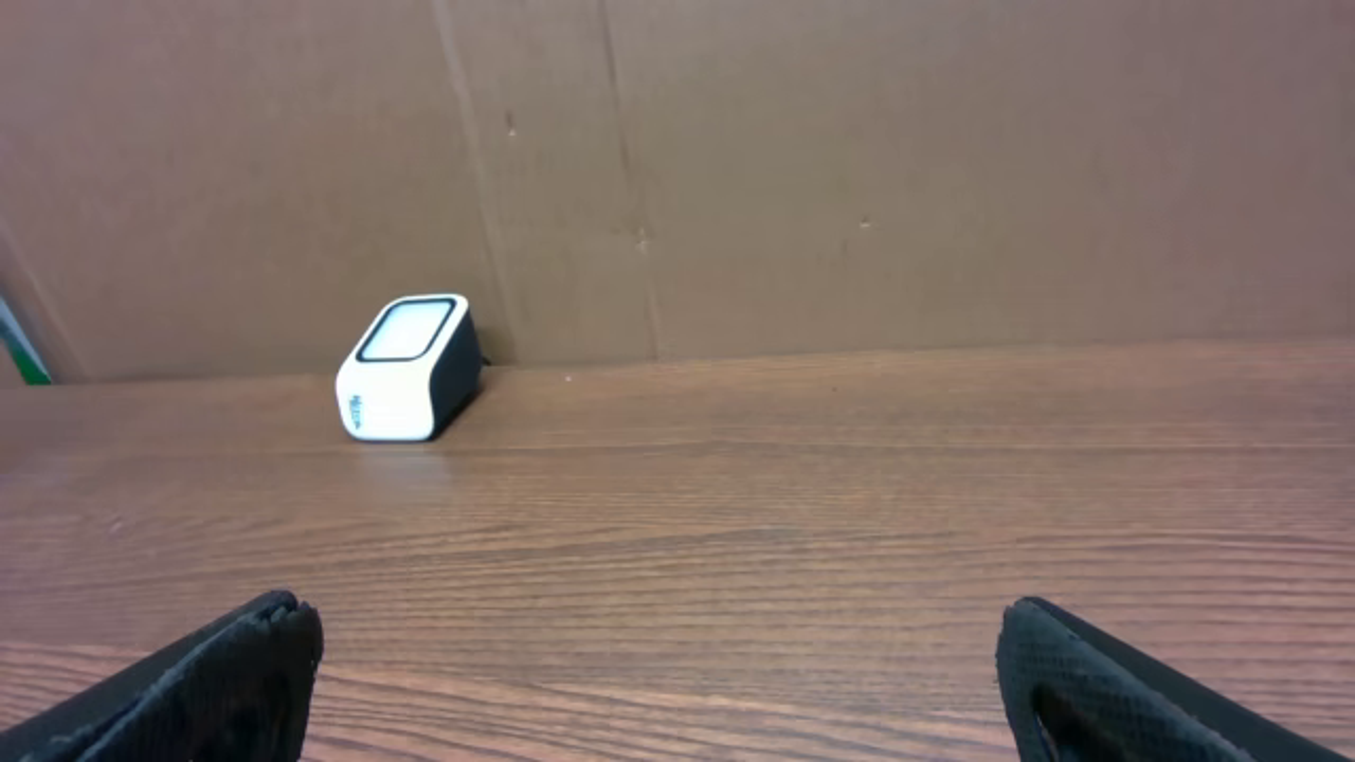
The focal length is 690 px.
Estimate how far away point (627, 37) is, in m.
0.549
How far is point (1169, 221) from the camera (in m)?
0.524
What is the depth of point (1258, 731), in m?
0.060
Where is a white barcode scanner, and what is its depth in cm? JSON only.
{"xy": [407, 382], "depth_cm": 55.5}
